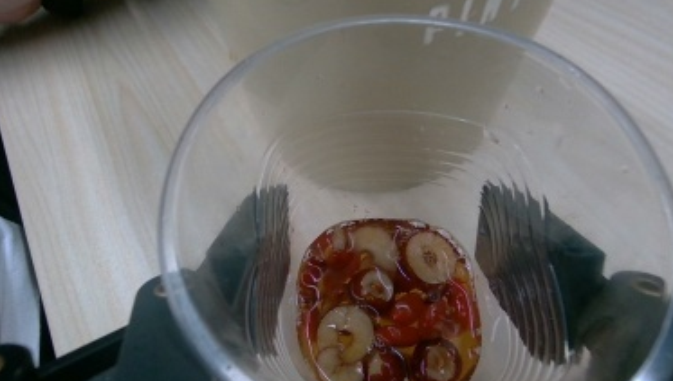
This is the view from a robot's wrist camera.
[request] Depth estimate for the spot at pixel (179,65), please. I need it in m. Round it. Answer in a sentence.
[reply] The spot at pixel (179,65) is at a depth of 0.25 metres.
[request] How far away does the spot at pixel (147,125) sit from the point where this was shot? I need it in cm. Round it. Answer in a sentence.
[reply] From where the picture was taken, the spot at pixel (147,125) is about 22 centimetres away.
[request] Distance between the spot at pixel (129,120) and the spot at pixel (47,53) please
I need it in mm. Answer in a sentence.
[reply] The segment joining the spot at pixel (129,120) and the spot at pixel (47,53) has a length of 95 millimetres.
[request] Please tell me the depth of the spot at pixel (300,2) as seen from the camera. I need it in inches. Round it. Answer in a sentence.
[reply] The spot at pixel (300,2) is at a depth of 3 inches.
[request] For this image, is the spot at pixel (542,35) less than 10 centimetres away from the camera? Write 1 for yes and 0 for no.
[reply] 0
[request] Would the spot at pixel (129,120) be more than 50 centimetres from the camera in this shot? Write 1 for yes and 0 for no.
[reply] 0
